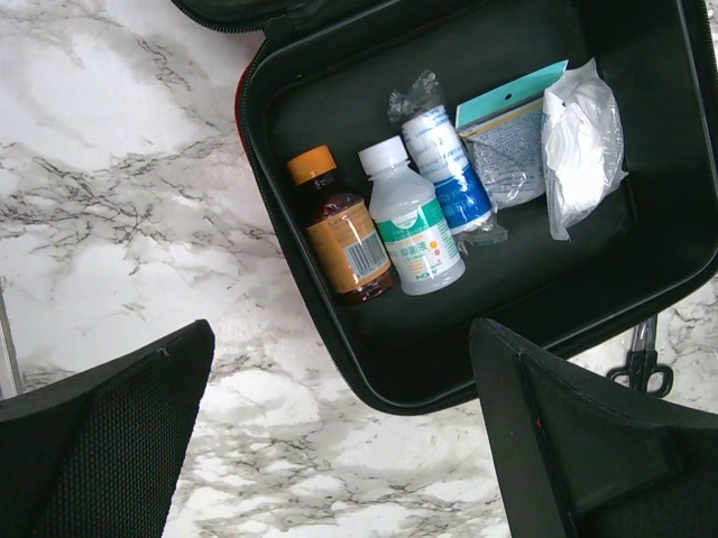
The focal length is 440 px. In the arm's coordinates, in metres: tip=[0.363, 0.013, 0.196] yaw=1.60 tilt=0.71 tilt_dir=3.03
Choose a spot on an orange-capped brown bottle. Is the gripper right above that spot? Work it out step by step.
Orange-capped brown bottle: at (342, 234)
Going straight down, the gripper lands at: (324, 268)
Gap right in the picture ≈ 0.011 m
Gap up in the picture ≈ 0.021 m
Picture right, in the arm's axes = (cos(yaw), sin(yaw)) = (cos(1.60), sin(1.60)) = (-0.029, 1.000)
Picture up, in the arm's axes = (-sin(yaw), cos(yaw)) = (-1.000, -0.029)
Move = gap right × picture right + gap up × picture up = 0.011 × (-0.029, 1.000) + 0.021 × (-1.000, -0.029) = (-0.021, 0.010) m
Target = tip + move = (0.363, 0.013) + (-0.021, 0.010) = (0.342, 0.023) m
Length of the move = √((-0.021)² + 0.010²) = 0.023 m
Lined up (within 0.02 m)? 0.023 ≥ 0.02, so no
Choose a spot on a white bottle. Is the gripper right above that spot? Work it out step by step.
White bottle: at (405, 210)
Going straight down, the gripper lands at: (324, 268)
Gap right in the picture ≈ 0.050 m
Gap up in the picture ≈ 0.036 m
Picture right, in the arm's axes = (cos(yaw), sin(yaw)) = (cos(1.60), sin(1.60)) = (-0.029, 1.000)
Picture up, in the arm's axes = (-sin(yaw), cos(yaw)) = (-1.000, -0.029)
Move = gap right × picture right + gap up × picture up = 0.050 × (-0.029, 1.000) + 0.036 × (-1.000, -0.029) = (-0.037, 0.049) m
Target = tip + move = (0.363, 0.013) + (-0.037, 0.049) = (0.326, 0.062) m
Length of the move = √((-0.037)² + 0.049²) = 0.061 m
Lined up (within 0.02 m)? 0.061 ≥ 0.02, so no
